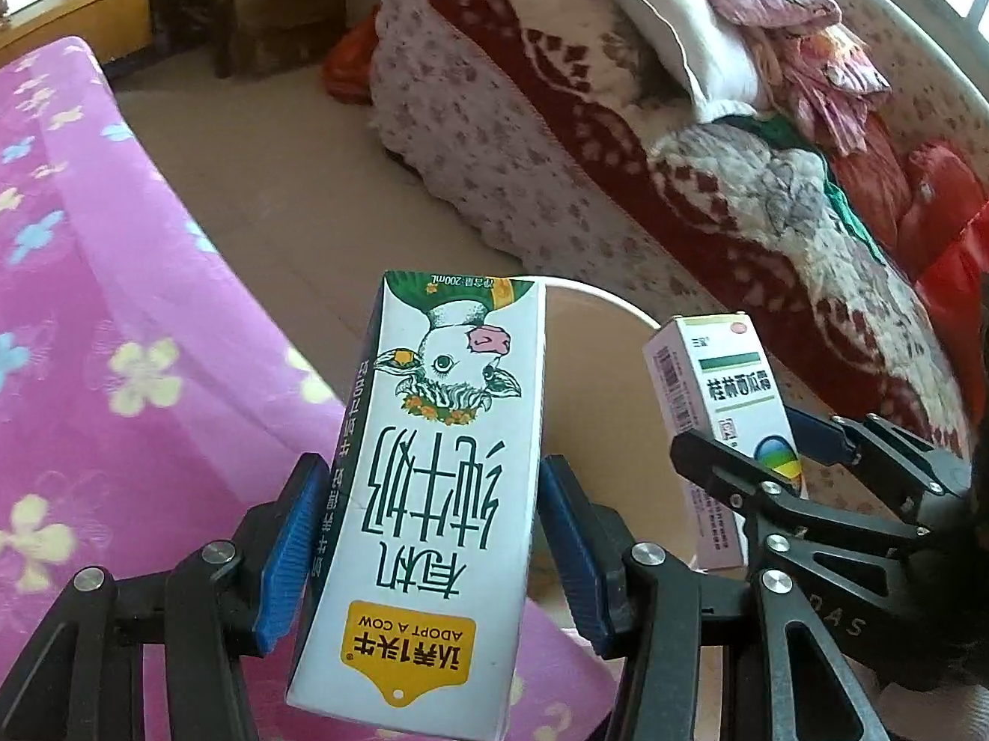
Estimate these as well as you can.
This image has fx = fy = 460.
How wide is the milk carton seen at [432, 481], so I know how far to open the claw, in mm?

44 millimeters

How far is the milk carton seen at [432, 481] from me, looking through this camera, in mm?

97 millimeters

